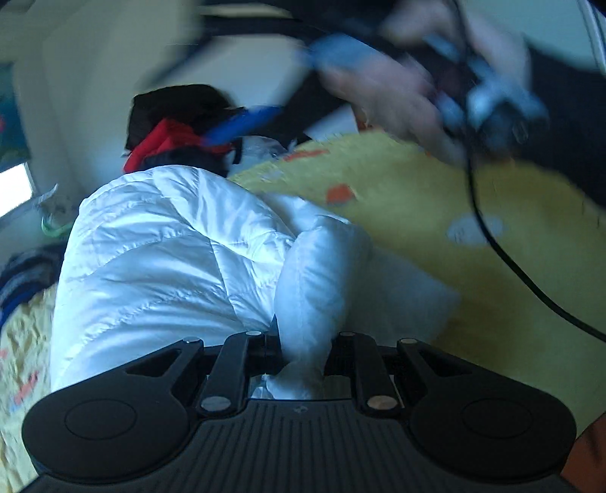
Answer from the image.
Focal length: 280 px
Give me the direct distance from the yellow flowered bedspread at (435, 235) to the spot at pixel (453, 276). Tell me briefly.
Just about 2.7 inches.

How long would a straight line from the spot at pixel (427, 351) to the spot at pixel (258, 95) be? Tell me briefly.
Looks like 87.8 inches.

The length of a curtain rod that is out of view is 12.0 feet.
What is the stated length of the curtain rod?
12.0 feet

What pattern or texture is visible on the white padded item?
The white padded item has a quilted texture with stitched lines.

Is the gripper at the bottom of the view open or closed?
The gripper is closed on a portion of the white fabric.

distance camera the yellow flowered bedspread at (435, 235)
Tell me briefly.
10.5 inches, roughly.

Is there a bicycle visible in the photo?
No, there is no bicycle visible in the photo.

